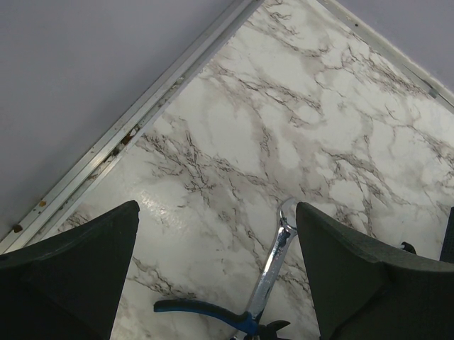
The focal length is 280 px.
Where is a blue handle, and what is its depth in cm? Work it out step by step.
Pixel: (243, 322)
Edge pixels: (158, 301), (257, 325)
Apparent size = √((257 - 158)² + (325 - 301)²) = 102 px
Actual size ≈ 11.2 cm
Depth = focal length × actual size / apparent size = 280 × 11.2 / 102 = 30.7 cm
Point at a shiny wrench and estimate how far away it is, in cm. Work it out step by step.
Pixel: (286, 231)
Edge pixels: (255, 321), (295, 199)
Apparent size = √((295 - 255)² + (321 - 199)²) = 128 px
Actual size ≈ 15.3 cm
Depth = focal length × actual size / apparent size = 280 × 15.3 / 128 = 33.5 cm
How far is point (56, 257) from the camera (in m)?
0.079
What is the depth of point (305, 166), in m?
0.378
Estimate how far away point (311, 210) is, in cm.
12.8
